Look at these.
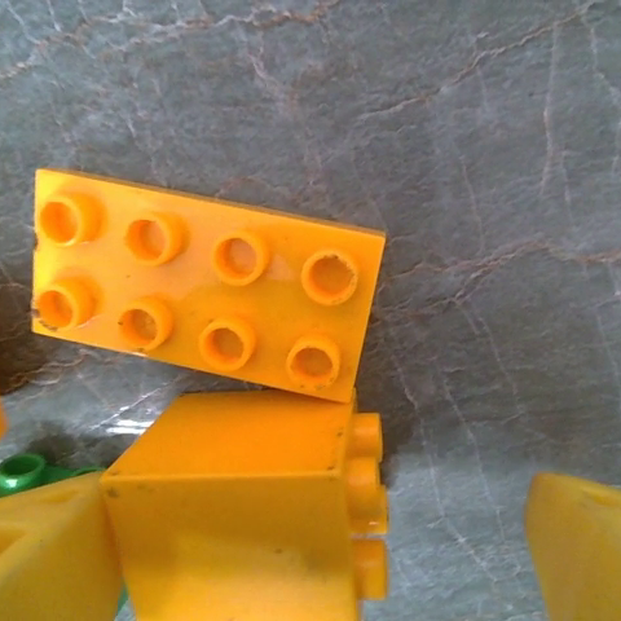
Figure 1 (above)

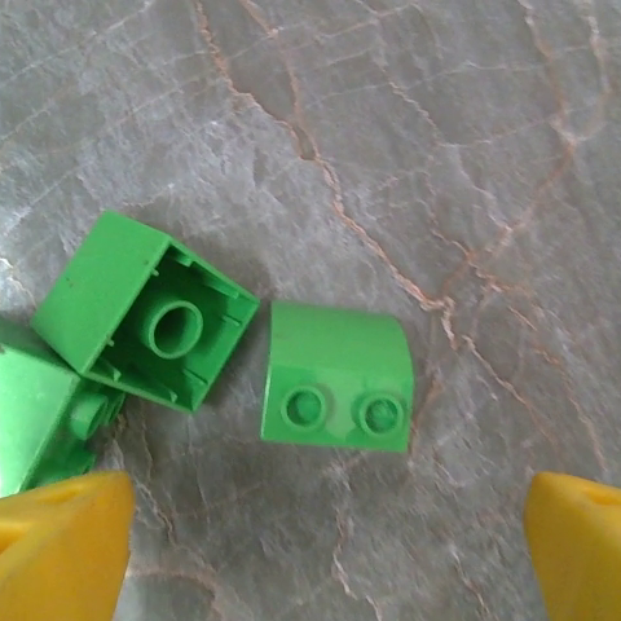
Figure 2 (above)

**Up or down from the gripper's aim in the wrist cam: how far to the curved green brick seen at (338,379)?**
1.2 centimeters up.

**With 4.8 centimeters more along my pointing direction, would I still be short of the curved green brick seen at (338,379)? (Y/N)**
N.

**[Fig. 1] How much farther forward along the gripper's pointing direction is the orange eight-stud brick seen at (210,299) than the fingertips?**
1.4 centimeters.

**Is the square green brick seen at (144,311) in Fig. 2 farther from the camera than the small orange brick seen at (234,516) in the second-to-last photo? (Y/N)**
Y.

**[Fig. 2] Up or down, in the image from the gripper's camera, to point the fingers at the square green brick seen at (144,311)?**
Up.

